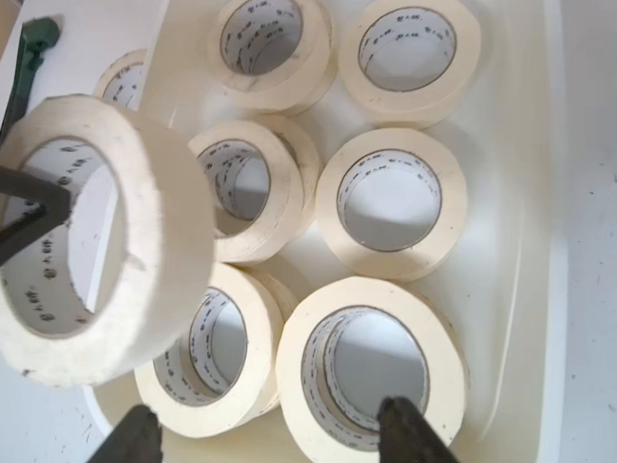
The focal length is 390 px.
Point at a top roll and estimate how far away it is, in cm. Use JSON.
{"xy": [278, 18], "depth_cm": 38.6}
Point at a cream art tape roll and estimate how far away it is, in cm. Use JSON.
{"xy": [390, 194], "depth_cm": 34.8}
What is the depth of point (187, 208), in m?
0.167
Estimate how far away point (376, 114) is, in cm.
34.2
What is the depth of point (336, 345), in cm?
33.0
